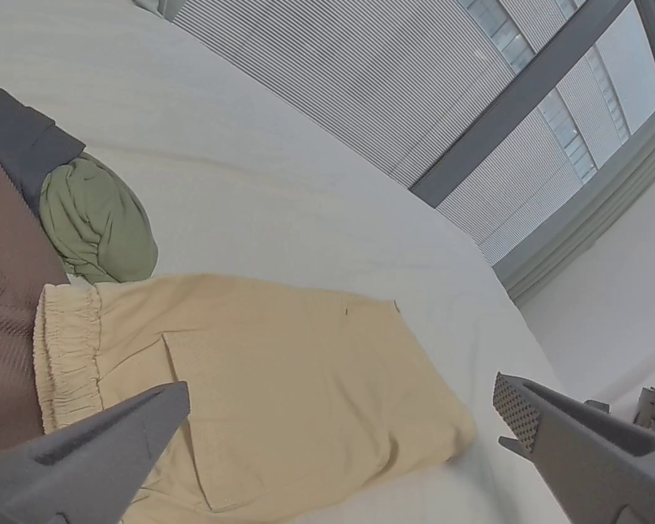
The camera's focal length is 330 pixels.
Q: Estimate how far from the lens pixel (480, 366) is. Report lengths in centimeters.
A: approximately 61.9 centimeters
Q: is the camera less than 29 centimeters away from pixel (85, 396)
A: yes
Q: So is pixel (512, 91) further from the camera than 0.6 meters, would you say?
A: yes
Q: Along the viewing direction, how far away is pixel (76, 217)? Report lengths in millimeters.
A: approximately 222 millimeters
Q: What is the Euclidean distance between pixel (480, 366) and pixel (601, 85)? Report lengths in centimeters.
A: approximately 162.2 centimeters
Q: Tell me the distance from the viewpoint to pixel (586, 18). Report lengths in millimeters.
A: approximately 966 millimeters
